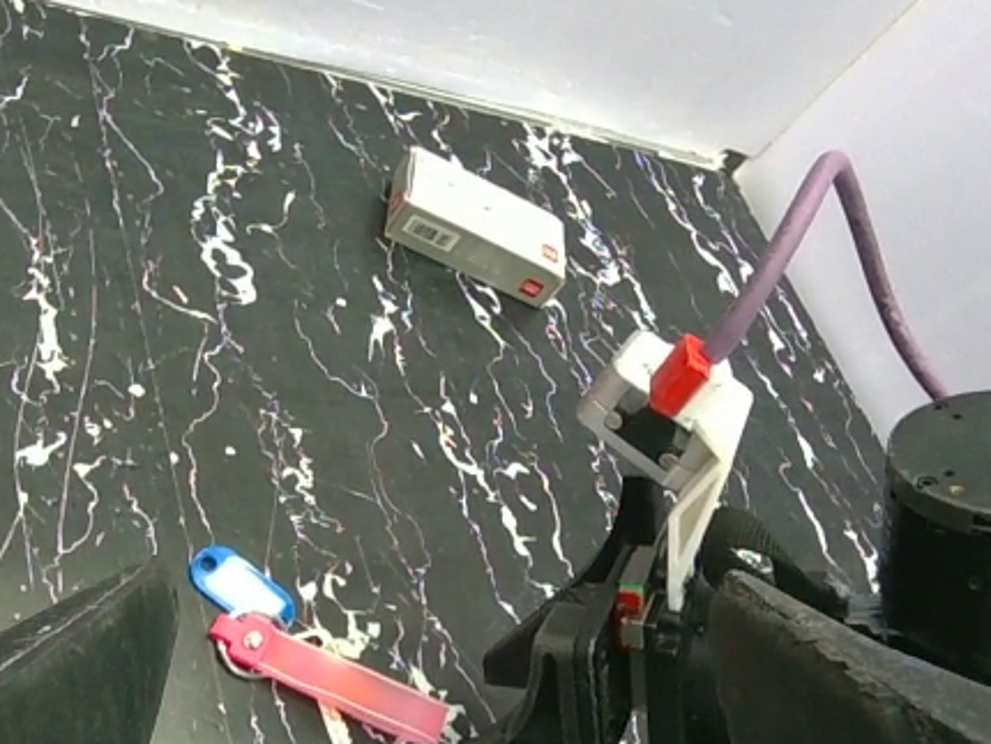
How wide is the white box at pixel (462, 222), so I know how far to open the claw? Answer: It's about 5.8 centimeters across.
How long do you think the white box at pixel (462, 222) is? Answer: Approximately 11.7 centimeters.
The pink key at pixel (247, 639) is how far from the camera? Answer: Approximately 36.5 centimeters.
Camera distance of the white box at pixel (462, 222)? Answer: About 53.5 centimeters from the camera.
